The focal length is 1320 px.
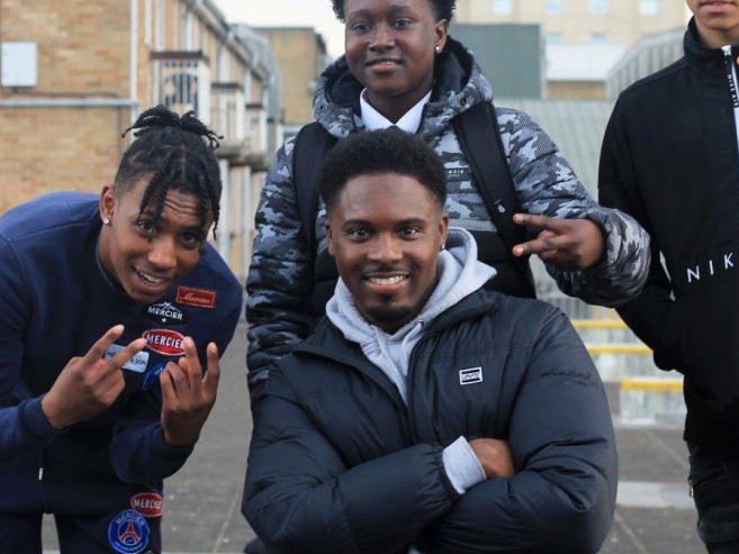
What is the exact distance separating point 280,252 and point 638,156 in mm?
919

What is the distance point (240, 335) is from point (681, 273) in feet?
48.4

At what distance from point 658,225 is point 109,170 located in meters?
19.2

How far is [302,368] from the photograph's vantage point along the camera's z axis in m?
2.94

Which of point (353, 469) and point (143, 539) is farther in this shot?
point (143, 539)

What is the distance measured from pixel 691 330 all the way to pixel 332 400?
0.91 m

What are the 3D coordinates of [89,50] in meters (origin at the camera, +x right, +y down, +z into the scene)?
(-4.66, -3.79, 21.64)

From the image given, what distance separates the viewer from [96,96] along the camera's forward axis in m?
21.7

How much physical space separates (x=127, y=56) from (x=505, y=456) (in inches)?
774

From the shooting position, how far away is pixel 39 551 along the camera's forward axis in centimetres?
356

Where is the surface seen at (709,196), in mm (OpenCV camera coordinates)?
(795, -191, 3168)

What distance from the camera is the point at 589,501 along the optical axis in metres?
2.65

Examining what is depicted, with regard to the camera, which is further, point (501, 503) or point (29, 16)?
point (29, 16)

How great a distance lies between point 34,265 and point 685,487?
18.3 feet

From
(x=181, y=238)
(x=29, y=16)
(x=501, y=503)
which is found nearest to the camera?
(x=501, y=503)

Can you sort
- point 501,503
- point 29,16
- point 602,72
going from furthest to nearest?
point 602,72 → point 29,16 → point 501,503

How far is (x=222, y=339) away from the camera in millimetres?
3482

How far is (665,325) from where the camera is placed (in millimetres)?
3261

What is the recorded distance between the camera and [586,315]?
17.2 meters

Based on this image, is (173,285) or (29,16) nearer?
(173,285)

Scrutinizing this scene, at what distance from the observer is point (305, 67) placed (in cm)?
4814

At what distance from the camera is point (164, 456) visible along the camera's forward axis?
3245 mm

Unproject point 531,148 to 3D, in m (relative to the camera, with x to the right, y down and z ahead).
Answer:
(0.40, -0.32, 3.27)
